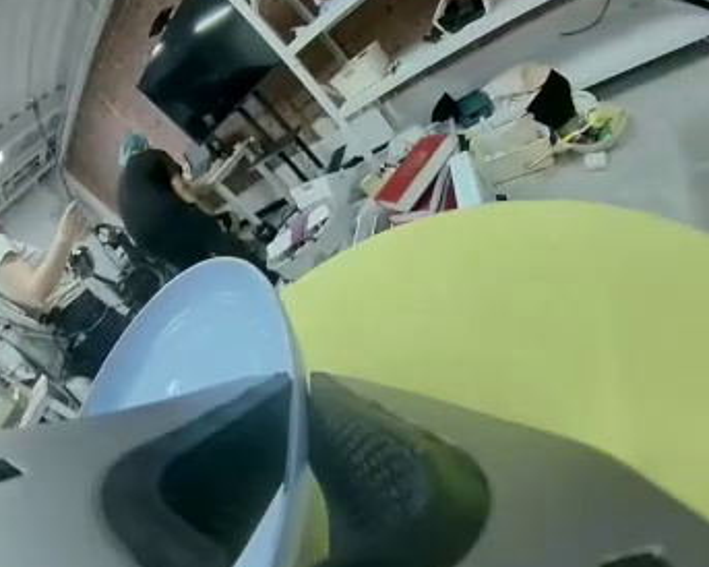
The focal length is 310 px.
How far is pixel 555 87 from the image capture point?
111.1 cm

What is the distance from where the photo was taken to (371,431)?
8.7 cm

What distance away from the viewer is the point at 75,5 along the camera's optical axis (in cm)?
141.6

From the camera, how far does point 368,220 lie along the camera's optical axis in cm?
122.4

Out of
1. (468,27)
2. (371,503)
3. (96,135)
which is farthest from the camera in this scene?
(96,135)

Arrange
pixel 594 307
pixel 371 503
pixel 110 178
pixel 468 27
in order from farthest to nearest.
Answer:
pixel 110 178 > pixel 468 27 > pixel 594 307 > pixel 371 503

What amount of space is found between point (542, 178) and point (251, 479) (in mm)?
1449

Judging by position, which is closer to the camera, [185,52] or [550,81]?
[550,81]

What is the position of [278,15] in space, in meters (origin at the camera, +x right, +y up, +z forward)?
(-0.457, 1.737, 1.528)

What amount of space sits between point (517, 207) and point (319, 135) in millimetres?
2372

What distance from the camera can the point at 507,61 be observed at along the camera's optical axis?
1.514 m

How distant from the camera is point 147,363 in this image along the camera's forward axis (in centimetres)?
18.0

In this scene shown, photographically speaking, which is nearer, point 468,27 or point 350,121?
point 468,27

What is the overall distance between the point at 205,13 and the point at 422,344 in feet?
6.774

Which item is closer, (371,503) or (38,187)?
(371,503)

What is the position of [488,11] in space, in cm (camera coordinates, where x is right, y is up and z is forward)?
(61.8, 109.9, 97.7)

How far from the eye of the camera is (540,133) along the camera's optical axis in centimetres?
119.0

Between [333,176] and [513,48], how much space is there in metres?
1.346

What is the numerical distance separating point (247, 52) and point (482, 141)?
4.703ft

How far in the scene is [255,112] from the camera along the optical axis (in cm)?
213.6

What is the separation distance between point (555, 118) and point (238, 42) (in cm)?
172.7

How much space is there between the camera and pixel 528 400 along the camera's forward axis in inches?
6.80

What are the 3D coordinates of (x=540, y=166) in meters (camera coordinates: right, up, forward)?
(0.817, 0.468, 1.207)
